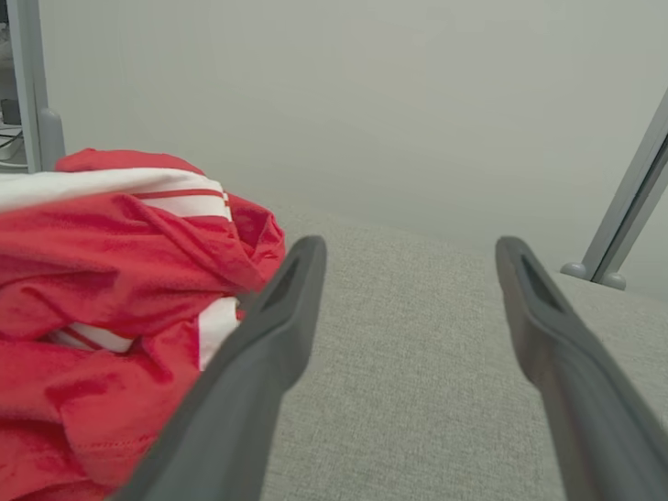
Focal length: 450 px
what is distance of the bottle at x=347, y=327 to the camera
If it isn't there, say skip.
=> skip
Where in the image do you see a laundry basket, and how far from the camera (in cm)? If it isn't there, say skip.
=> skip
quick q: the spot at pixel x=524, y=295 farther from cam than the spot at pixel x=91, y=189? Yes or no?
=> No.
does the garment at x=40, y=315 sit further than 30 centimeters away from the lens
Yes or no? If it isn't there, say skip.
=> No.
